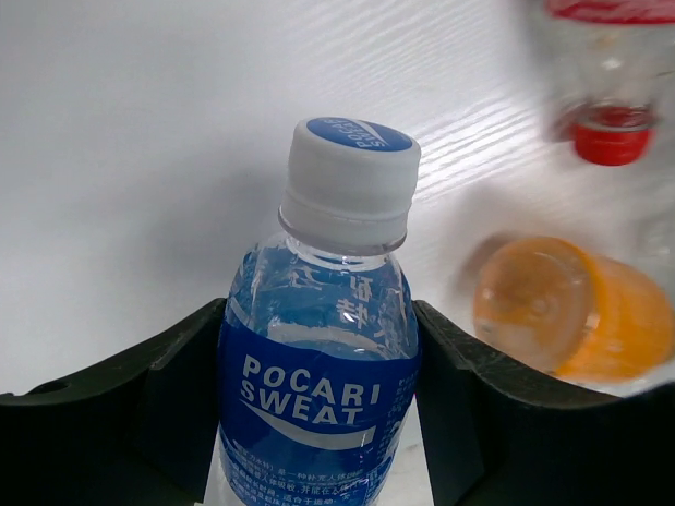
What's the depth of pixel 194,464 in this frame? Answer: 106 millimeters
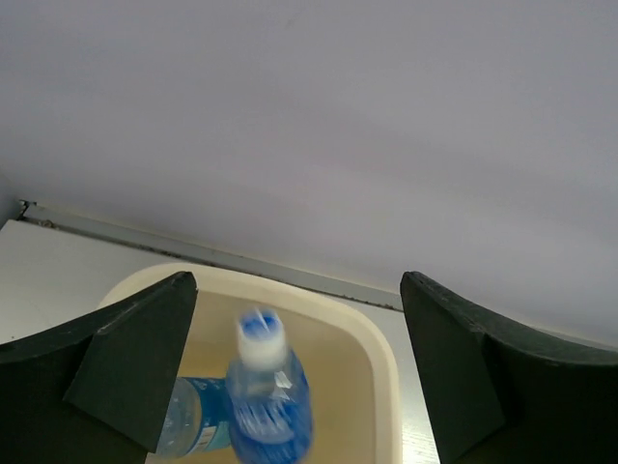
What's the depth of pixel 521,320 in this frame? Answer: 638 millimeters
